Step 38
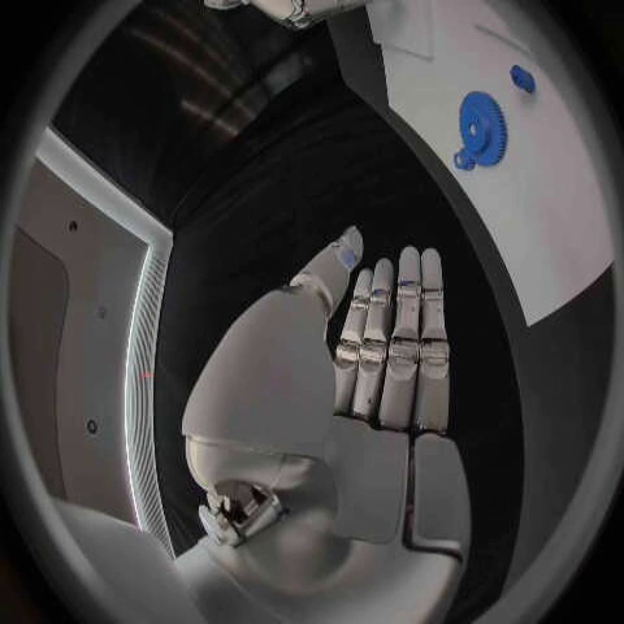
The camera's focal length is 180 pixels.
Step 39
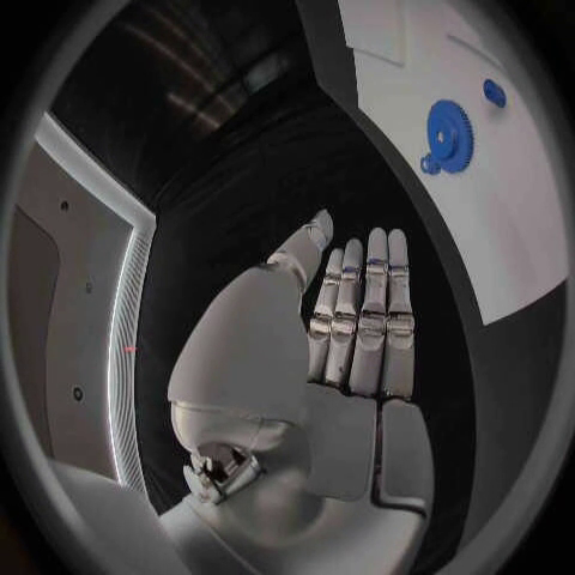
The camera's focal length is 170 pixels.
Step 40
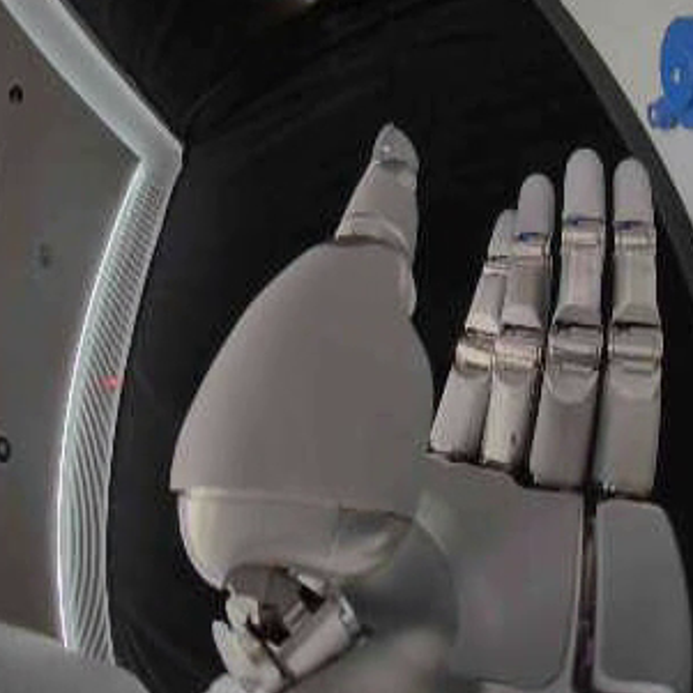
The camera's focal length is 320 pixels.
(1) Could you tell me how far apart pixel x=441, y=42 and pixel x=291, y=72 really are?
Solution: 683 mm
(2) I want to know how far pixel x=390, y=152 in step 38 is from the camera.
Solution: 655 mm
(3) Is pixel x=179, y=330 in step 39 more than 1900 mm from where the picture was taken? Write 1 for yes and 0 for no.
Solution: 0
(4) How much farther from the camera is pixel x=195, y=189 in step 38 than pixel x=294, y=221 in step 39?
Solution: 370 mm
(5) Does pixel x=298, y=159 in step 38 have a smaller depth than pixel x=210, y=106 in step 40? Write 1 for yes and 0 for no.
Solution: 1
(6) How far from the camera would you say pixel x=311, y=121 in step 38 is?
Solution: 897 mm
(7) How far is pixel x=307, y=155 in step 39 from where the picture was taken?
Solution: 767 mm
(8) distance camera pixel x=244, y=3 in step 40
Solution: 892 mm
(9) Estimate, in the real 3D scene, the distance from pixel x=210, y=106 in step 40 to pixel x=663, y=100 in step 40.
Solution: 1692 mm
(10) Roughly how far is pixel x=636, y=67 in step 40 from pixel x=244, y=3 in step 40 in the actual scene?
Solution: 1317 mm
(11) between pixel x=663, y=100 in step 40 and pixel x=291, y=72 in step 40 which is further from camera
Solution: pixel x=291, y=72 in step 40
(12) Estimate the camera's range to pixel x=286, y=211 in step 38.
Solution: 784 mm
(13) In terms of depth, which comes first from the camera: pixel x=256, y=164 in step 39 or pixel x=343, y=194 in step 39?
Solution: pixel x=343, y=194 in step 39
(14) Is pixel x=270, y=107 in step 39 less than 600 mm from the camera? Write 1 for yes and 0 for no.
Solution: 0
